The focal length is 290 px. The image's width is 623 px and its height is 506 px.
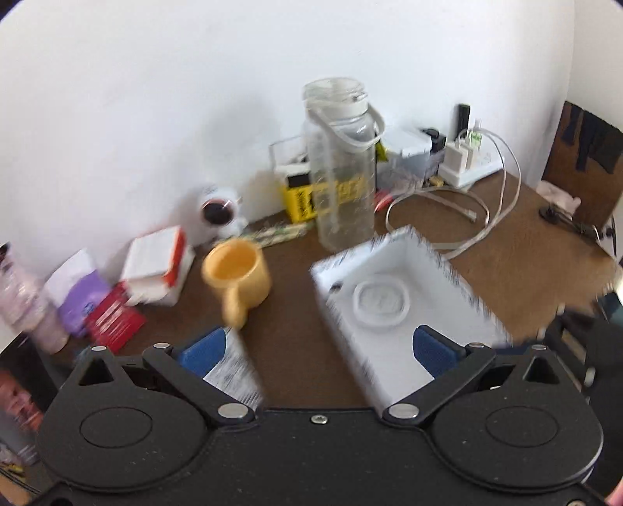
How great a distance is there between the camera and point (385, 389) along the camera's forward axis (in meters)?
0.322

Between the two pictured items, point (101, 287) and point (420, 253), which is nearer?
point (420, 253)

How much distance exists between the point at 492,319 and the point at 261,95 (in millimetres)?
482

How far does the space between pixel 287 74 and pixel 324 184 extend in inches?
8.62

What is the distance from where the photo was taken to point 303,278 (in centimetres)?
47.0

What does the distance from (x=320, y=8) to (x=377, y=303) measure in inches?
19.68

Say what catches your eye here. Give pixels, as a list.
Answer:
- clear bottle (340, 167)

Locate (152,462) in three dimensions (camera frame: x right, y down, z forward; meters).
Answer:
(-0.033, 0.040, 0.039)

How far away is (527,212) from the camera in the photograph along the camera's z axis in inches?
20.21

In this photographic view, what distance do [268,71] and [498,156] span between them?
0.597 metres

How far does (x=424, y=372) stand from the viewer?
33.0 cm

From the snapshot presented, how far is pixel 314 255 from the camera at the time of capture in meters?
0.503

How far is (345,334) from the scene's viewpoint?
29.6 centimetres

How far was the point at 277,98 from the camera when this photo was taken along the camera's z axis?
454mm

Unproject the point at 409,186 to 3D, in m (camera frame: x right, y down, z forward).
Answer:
(0.191, -0.151, 0.588)

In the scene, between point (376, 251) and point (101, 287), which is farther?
point (101, 287)

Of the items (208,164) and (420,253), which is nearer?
(420,253)

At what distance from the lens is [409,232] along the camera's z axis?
37.6 centimetres
